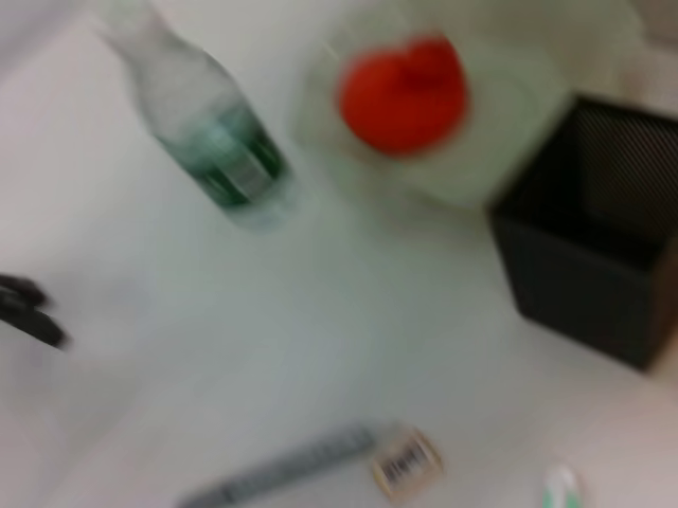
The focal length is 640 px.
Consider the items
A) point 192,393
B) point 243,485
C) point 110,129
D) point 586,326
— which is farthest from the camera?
point 110,129

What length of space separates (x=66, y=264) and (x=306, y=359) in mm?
231

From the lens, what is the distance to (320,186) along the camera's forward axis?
44.8 centimetres

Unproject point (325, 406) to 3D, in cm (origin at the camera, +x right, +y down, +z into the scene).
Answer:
(-1.1, 8.4, 35.7)

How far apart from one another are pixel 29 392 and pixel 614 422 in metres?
0.37

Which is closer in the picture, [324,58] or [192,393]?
[192,393]

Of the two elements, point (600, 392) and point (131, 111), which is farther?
point (131, 111)

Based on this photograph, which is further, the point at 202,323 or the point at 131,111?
the point at 131,111

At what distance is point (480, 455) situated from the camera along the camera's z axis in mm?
315

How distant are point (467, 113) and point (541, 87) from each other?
0.05 metres

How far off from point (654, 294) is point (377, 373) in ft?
0.52

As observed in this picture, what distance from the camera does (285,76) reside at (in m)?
0.53

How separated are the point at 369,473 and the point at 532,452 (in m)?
0.08

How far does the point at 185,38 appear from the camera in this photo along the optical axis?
610 millimetres

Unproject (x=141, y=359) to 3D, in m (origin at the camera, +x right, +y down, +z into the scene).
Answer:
(-0.133, 0.068, 0.420)

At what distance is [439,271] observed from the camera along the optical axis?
0.38 m

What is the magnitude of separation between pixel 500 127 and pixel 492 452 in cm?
20.8

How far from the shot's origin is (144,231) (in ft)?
1.59

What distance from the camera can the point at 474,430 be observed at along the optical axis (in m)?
0.32

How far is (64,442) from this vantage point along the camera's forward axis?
406mm

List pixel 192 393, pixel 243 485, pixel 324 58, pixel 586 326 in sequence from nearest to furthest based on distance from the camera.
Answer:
pixel 586 326 < pixel 243 485 < pixel 192 393 < pixel 324 58

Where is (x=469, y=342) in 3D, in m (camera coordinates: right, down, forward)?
(0.067, 0.047, 0.348)

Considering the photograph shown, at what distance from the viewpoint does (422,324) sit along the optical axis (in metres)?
0.36
